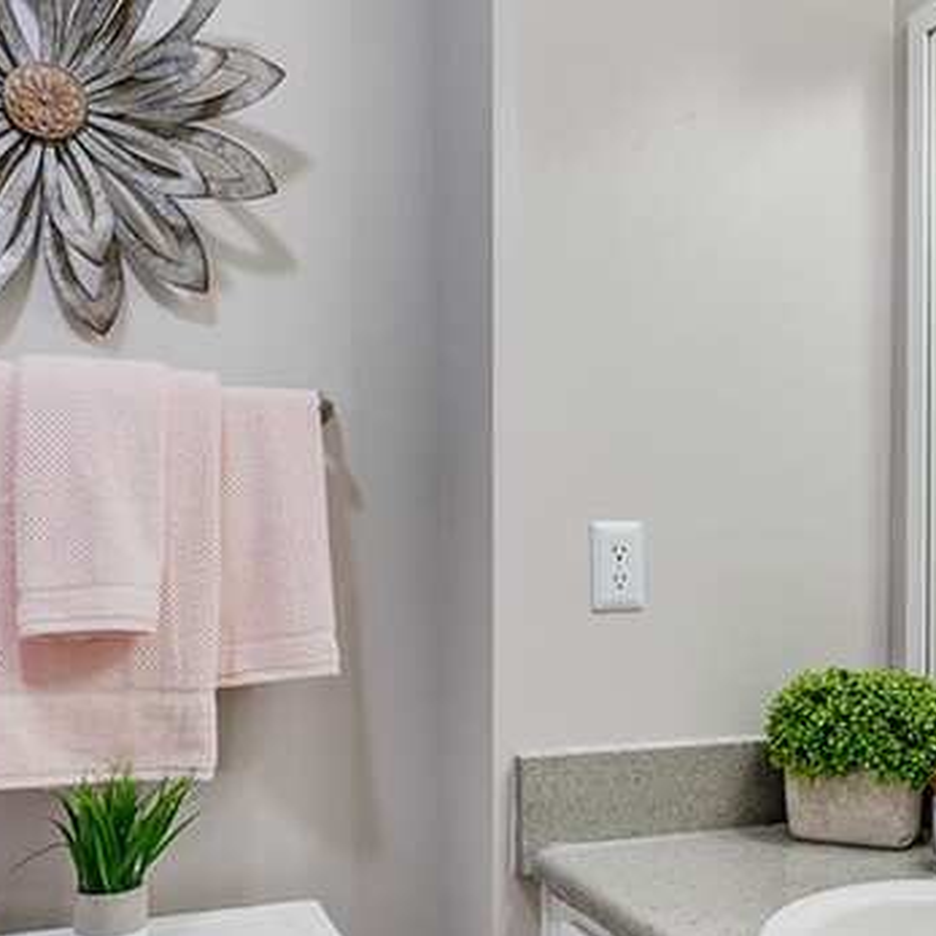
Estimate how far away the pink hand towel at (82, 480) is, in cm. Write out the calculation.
Edges: (93, 358), (87, 635)
Actual size ≈ 31.5 cm
Size in pixels = √((93 − 87)² + (635 − 358)²) = 277 px
Focal length ≈ 1190 px
Depth = focal length × actual size ÷ size in pixels = 1190 × 31.5 ÷ 277 = 135.3 cm
